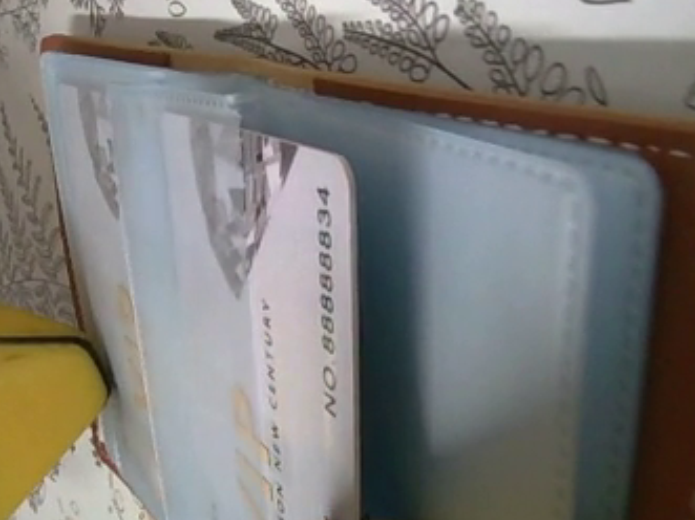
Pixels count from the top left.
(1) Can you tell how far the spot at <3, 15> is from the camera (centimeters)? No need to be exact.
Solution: 22
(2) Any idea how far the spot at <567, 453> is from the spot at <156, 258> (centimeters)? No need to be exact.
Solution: 8
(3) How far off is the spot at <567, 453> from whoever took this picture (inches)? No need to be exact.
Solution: 3
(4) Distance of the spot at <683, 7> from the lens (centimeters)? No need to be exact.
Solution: 7
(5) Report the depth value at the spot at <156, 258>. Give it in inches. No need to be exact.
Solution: 5
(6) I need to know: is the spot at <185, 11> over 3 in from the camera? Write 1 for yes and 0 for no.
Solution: 1
